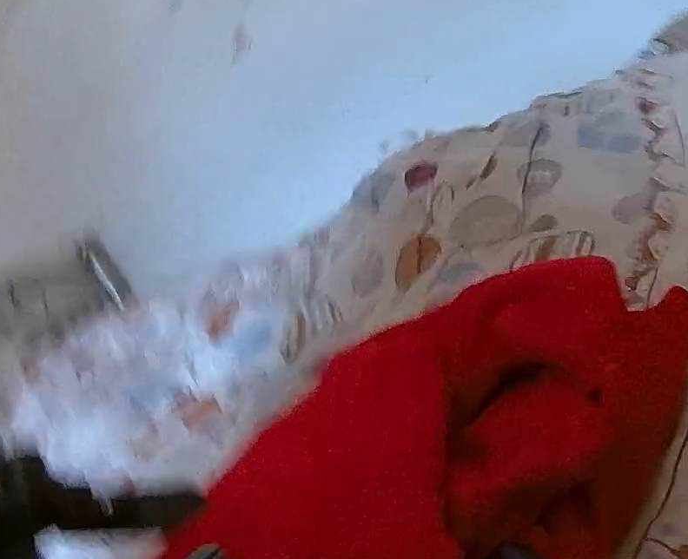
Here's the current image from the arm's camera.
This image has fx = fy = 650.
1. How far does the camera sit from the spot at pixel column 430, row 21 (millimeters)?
1395 mm.
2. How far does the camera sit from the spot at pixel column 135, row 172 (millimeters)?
1924 mm.
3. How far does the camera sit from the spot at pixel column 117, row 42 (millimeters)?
1743 mm.
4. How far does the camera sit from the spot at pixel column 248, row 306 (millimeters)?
751 mm.
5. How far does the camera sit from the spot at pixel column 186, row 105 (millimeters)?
1746 mm.
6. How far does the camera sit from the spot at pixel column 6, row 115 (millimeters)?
2048 mm.
